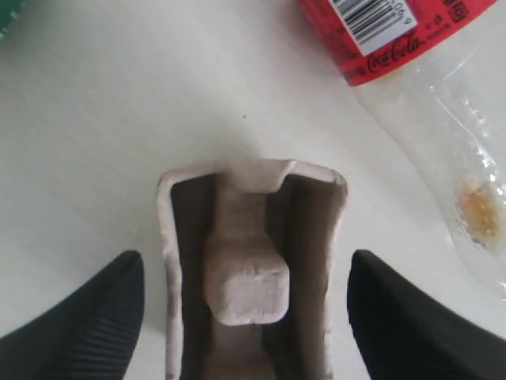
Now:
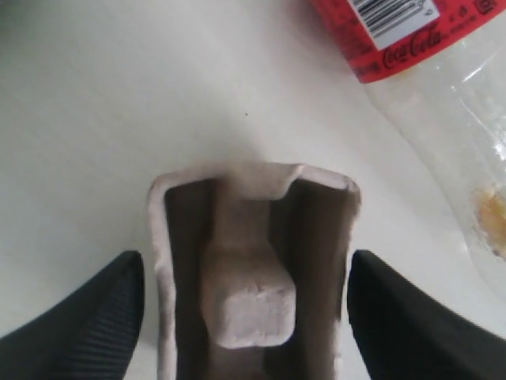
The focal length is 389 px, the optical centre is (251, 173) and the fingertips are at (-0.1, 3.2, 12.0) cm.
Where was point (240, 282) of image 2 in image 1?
[239, 265]
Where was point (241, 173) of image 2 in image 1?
[239, 169]
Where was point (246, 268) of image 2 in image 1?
[244, 254]
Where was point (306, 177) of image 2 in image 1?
[297, 172]
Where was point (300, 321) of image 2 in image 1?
[294, 303]
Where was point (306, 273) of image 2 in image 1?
[299, 259]
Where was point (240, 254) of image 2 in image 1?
[239, 242]
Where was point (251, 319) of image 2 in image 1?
[249, 299]
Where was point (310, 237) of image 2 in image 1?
[302, 227]
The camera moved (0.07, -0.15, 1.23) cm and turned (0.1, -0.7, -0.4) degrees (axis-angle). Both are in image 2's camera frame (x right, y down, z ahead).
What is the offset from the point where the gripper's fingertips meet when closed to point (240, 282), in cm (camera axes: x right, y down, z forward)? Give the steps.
Same point in image 1: (239, 265)
Lens distortion: small
Corrected for the turn = (239, 265) rotated by (-0.1, 0.7, 0.4) degrees = (243, 266)
Shift in y = 266 - 282 = -16 px
Pixels from centre = 266 - 173 = 93 px
Depth = (focal length × move down - pixels from centre × move ahead) / shift = (389 × (-0.15) - 93 × 1.23) / (-16) = (-58.35 - 114.39) / (-16) = -172.74 / (-16) = 10.8 cm
Right of the camera = (x - centre x) × depth / focal length = (240 - 251) × 10.8 / 389 = -0.3 cm
Down from the camera = (y - centre y) × depth / focal length = (282 - 173) × 10.8 / 389 = 3.0 cm
Offset = (right, down, depth) - fingertips = (-0.3, 3.0, 10.8) - (-0.1, 3.2, 12.0) = (-0.2, -0.2, -1.2) cm
Between the fingers? yes
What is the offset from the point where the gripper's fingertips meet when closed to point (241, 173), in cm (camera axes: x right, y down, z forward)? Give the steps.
Same point in image 1: (239, 169)
Lens distortion: small
Corrected for the turn = (239, 169) rotated by (-0.1, 0.7, 0.4) degrees = (244, 170)
Shift in x = 244 - 241 = 3 px, too small to triangulate
Estimated depth ≈ 11.1 cm
Right of the camera = (x - centre x) × depth / focal length = (241 - 251) × 11.1 / 389 = -0.3 cm
Down from the camera = (y - centre y) × depth / focal length = (173 - 173) × 11.1 / 389 = 0.0 cm
Offset = (right, down, depth) - fingertips = (-0.3, 0.0, 11.1) - (-0.1, 3.2, 12.0) = (-0.2, -3.2, -0.9) cm
Between the fingers? no
